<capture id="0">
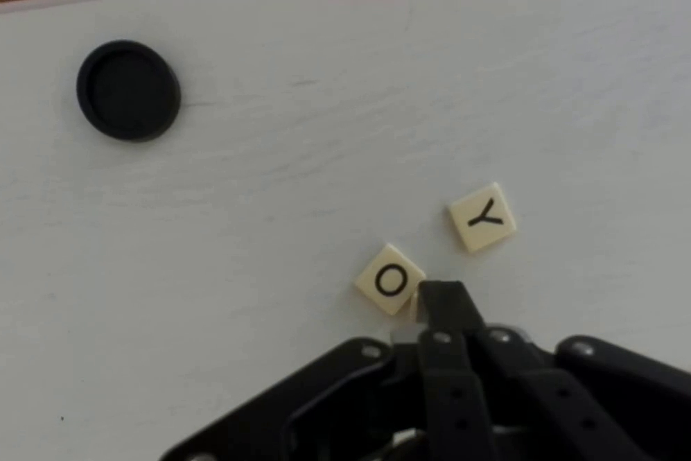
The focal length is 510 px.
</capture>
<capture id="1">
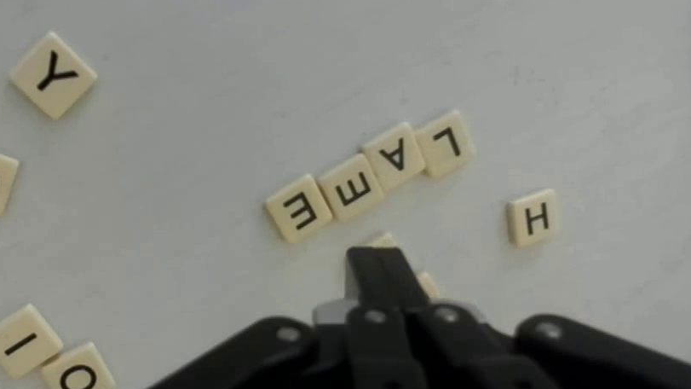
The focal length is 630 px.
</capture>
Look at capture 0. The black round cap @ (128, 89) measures thirty-three millimetres across.
